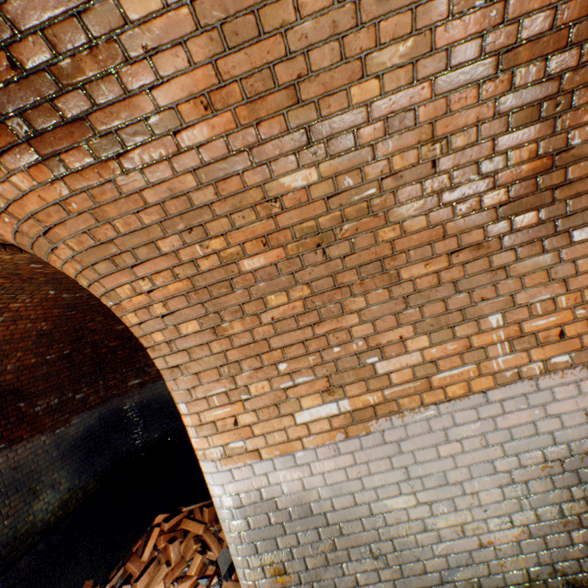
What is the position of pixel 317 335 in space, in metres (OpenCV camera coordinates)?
(0.16, 0.28, 1.96)

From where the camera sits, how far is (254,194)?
1.63 metres

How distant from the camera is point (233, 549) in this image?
7.09 feet

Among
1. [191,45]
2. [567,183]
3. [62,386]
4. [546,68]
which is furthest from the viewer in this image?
[62,386]

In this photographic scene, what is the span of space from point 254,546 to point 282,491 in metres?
0.47

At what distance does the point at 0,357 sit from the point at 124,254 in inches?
203

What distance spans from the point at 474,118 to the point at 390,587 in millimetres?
2969

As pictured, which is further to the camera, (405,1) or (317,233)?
(317,233)

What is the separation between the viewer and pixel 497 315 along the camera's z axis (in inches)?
73.1

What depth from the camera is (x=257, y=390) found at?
6.72 ft

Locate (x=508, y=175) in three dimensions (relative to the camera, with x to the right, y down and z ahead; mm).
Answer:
(1206, -664, 1652)

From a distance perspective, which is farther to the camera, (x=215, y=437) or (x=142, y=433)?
(x=142, y=433)

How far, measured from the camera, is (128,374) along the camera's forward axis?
24.5ft

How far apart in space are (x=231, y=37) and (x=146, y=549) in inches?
188

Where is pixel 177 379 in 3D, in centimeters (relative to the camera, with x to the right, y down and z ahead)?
(-83, 61, 209)

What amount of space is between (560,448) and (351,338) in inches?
58.8

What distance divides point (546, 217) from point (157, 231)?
7.49 feet

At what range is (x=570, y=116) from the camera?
5.02 feet

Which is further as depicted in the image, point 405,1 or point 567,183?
point 567,183

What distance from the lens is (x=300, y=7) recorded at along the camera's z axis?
3.82ft

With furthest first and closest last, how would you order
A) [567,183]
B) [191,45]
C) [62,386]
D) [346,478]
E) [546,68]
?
1. [62,386]
2. [346,478]
3. [567,183]
4. [546,68]
5. [191,45]

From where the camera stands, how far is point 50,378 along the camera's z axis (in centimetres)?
586

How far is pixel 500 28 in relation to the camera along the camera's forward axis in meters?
1.30
